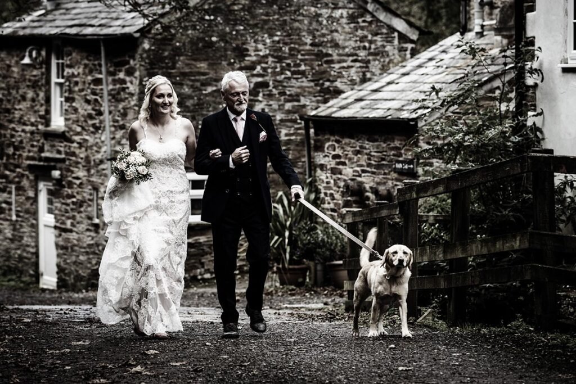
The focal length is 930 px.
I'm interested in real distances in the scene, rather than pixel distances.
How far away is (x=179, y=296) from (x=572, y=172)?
3.43 m

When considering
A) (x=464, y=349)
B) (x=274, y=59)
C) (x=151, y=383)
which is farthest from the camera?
(x=274, y=59)

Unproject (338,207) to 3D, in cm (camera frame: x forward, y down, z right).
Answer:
(1708, 28, 93)

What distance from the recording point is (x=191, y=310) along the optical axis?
43.6ft

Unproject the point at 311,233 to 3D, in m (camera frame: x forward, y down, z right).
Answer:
(16.41, 0.74, 0.41)

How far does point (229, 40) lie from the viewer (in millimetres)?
19016

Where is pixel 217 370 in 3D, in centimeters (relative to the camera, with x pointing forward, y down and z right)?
(610, 118, -47)

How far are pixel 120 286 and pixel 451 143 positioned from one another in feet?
13.4

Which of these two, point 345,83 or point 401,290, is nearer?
point 401,290

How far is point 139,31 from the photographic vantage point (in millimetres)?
18031

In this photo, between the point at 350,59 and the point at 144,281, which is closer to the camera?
the point at 144,281

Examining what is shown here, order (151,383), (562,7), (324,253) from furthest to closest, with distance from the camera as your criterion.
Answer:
(324,253) > (562,7) > (151,383)

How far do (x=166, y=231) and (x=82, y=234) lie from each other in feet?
42.1

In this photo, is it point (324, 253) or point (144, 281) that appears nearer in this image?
point (144, 281)

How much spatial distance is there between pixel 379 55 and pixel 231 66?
10.3 ft

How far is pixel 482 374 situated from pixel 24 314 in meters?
6.55

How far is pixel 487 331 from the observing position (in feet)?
25.6

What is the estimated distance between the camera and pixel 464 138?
32.8 ft

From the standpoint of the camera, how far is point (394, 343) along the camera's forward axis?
23.5ft

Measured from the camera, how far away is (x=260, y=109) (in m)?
19.4

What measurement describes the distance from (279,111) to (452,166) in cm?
956

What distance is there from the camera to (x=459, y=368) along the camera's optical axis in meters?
6.12

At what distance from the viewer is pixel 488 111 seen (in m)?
10.6
